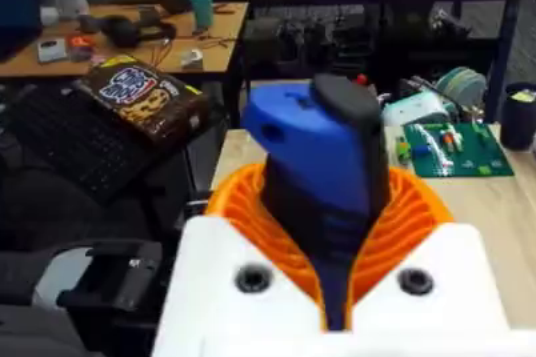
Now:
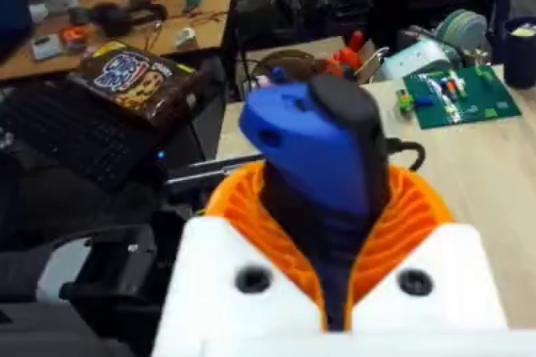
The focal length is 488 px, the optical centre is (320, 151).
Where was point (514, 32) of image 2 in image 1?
[513, 96]
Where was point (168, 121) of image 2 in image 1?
[170, 140]
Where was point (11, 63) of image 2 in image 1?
[14, 61]
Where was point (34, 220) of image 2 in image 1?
[8, 221]
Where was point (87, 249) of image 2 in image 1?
[88, 259]
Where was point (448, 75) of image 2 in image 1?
[446, 128]
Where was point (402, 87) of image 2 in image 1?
[401, 134]
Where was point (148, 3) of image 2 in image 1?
[159, 20]
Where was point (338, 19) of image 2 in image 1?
[339, 59]
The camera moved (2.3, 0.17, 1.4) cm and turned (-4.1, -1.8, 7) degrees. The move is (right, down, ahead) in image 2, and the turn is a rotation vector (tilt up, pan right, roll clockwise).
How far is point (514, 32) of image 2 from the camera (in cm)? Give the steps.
Match in image 1: (513, 96)
Lens distortion: small
With the camera's turn undone = (513, 96) rotated by (4.1, 1.8, -7) degrees = (523, 35)
Shift in x = 523 − 514 = 9 px, too small to triangulate
Depth ≈ 82.5 cm
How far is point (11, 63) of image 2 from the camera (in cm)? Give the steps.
Match in image 1: (14, 61)
Lens distortion: small
With the camera's turn undone = (14, 61) rotated by (4.1, 1.8, -7) degrees = (20, 64)
Shift in x = 20 − 11 = 9 px, too small to triangulate
Depth ≈ 148.0 cm
